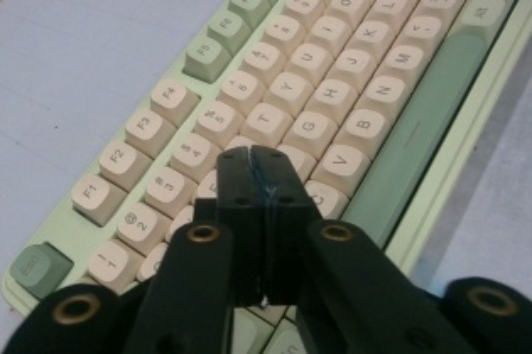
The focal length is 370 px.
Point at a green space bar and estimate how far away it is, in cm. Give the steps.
Location: (387, 187)
Edge pixels: (395, 123), (435, 144)
Span in the image = √((435 - 395)² + (144 - 123)²) = 45 px
Physical span ≈ 1.7 cm
Distance from the camera = focal length · physical span / span in the image = 370 · 1.7 / 45 = 14.0 cm
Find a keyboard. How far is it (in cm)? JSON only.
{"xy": [355, 83], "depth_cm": 15.8}
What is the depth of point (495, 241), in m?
0.143
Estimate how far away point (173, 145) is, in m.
0.166
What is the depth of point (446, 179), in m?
0.138
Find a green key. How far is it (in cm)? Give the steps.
Location: (41, 265)
Edge pixels: (24, 287), (54, 249)
Span in the image = √((54 - 24)² + (287 - 249)²) = 48 px
Physical span ≈ 1.8 cm
Distance from the camera = focal length · physical span / span in the image = 370 · 1.8 / 48 = 13.9 cm
